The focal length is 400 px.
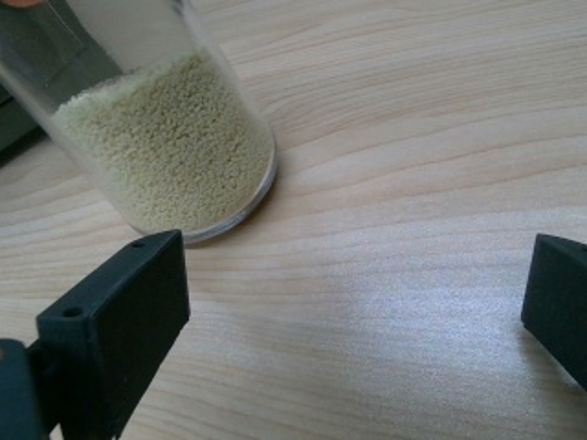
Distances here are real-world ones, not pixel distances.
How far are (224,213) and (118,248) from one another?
0.195 feet

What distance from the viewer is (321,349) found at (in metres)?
0.117

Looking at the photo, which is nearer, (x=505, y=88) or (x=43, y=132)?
(x=505, y=88)

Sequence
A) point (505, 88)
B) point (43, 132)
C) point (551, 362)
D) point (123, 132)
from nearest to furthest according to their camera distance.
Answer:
point (551, 362), point (123, 132), point (505, 88), point (43, 132)

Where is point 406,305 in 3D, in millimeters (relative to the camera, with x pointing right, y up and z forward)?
(33, -25, 116)

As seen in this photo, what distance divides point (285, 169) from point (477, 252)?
8.4cm

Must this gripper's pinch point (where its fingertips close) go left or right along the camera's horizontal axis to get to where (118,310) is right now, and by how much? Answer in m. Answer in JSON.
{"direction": "left", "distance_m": 0.045}

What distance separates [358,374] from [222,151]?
0.266 feet

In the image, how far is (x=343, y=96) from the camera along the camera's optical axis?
186 millimetres

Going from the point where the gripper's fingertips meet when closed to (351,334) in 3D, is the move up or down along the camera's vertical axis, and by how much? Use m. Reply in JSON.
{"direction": "down", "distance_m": 0.027}

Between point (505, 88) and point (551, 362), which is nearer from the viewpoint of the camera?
point (551, 362)

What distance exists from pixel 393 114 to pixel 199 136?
85 mm

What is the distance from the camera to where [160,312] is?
82 millimetres

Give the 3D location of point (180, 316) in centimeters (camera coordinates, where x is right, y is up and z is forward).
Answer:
(-2.5, -2.2, 9.2)

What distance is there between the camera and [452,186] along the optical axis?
136 millimetres

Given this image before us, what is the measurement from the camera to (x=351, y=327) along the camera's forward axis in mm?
118

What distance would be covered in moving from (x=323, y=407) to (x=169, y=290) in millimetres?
54

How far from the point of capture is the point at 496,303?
10.7 centimetres

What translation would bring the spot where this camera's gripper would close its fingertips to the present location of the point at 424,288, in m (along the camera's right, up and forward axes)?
(0.023, -0.014, 0.005)

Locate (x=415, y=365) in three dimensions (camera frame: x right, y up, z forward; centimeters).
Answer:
(3.3, -3.9, 10.5)

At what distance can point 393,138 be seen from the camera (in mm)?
159

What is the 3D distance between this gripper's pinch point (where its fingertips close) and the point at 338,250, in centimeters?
2.4

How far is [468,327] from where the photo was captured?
10.6cm

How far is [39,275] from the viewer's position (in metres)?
0.181

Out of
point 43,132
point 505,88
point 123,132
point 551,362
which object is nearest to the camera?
point 551,362

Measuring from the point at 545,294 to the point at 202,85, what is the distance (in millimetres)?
107

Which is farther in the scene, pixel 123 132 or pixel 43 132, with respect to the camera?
pixel 43 132
